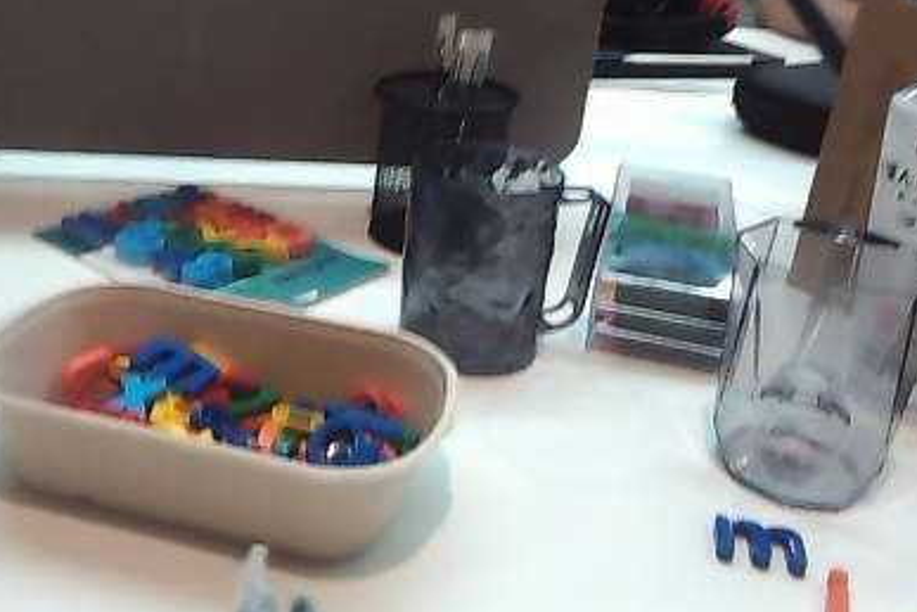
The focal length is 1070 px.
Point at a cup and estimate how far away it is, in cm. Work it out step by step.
Location: (835, 307)
Edges: (766, 494), (854, 228)
Size in the image = √((854 − 766)² + (494 − 228)²) = 280 px
Actual size ≈ 11.9 cm
Depth = focal length × actual size / size in the image = 1070 × 11.9 / 280 = 45.5 cm
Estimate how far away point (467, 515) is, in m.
0.426
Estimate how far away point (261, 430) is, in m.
0.434
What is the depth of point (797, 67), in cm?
101.9
